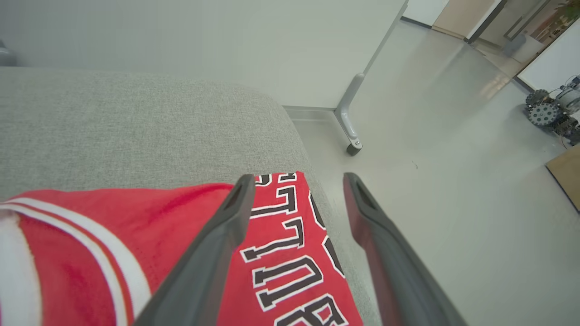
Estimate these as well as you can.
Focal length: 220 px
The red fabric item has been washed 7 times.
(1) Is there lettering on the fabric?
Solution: Yes, there is.
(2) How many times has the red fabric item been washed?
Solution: The red fabric item has been washed 7 times.
(3) Looking at this photo, what's the depth of the floor at (x=453, y=204)? (Unit: mm)
Solution: I'd say 889 millimeters.
(4) Which of the two, the point at (x=254, y=279) or the point at (x=158, y=35), is further from the camera?
Solution: It would be the point at (x=158, y=35).
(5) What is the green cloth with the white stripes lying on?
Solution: The cloth with white stripes is actually red, and it is lying on a grey surface.
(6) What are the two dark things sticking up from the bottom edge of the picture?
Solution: The gripper's fingers
